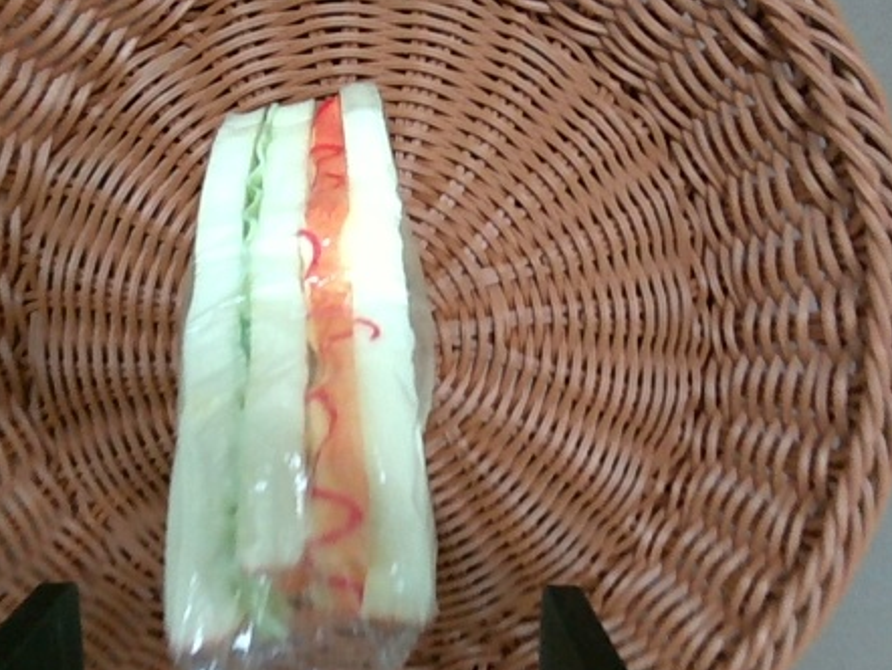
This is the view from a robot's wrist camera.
Laterally, the basket at (693, 255) lies away from the gripper tips by 11.3 centimetres right.
The axial distance from the jaws to the basket at (693, 255) is 9.5 centimetres.
The move that takes the tool tip to the sandwich at (303, 398), in its own frame, is 0.2 centimetres left, 4.3 centimetres up and 0.0 centimetres forward.
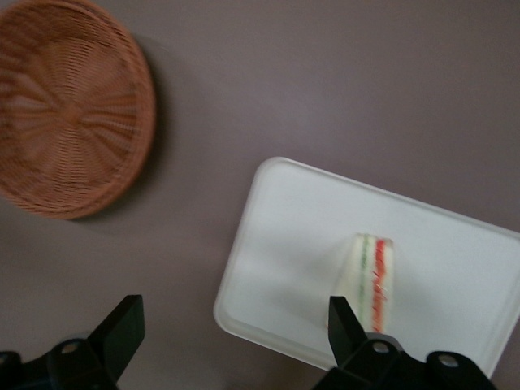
Laterally, the tray at (301, 220) lies away from the gripper tips by 6.7 centimetres right.
The axial distance from the jaws to the reddish-brown basket at (69, 106) is 32.5 centimetres.
